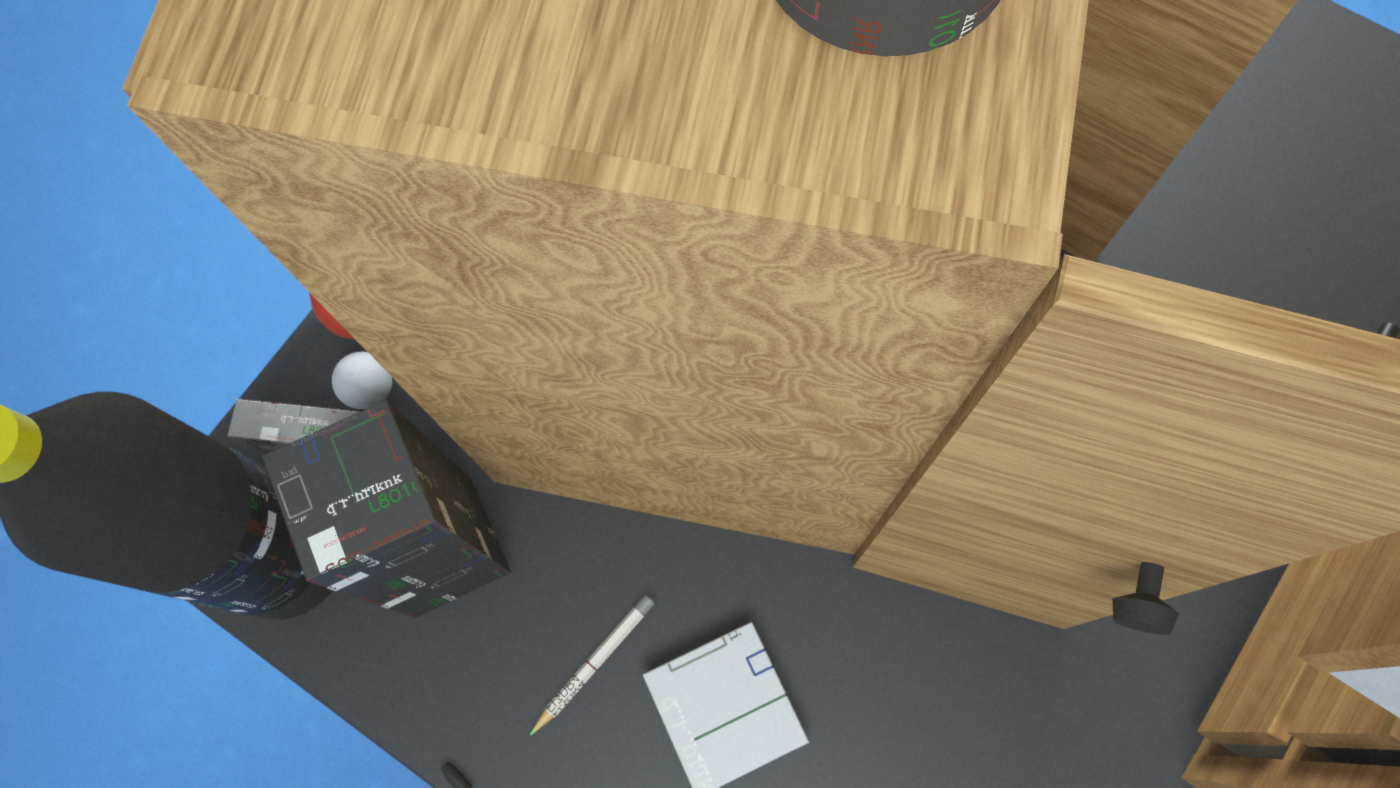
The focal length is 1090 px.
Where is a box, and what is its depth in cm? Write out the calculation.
Location: (725, 709)
Edges: (695, 649), (753, 769)
Size in pixels = √((753 − 695)² + (769 − 649)²) = 133 px
Actual size ≈ 7.9 cm
Distance from the camera = focal length × actual size / size in pixels = 1090 × 7.9 / 133 = 64.7 cm
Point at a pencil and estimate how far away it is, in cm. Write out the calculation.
Location: (594, 661)
Edges: (530, 734), (650, 598)
Size in pixels = √((650 − 530)² + (734 − 598)²) = 181 px
Actual size ≈ 11.5 cm
Distance from the camera = focal length × actual size / size in pixels = 1090 × 11.5 / 181 = 69.3 cm
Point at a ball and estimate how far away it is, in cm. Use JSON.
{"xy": [361, 381], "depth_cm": 73.2}
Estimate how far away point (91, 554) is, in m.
0.495
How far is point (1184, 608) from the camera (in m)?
0.710
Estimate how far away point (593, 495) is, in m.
0.717
